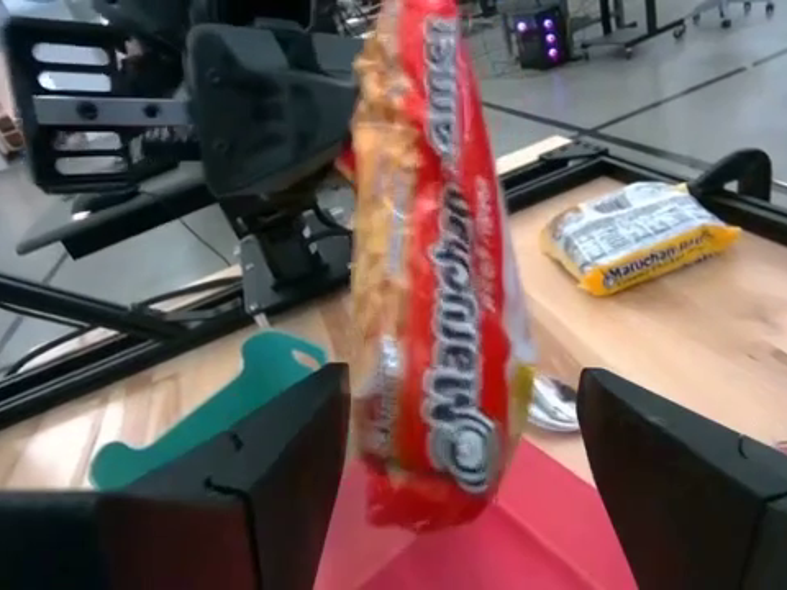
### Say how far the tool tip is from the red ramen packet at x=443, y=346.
That's about 1.4 centimeters.

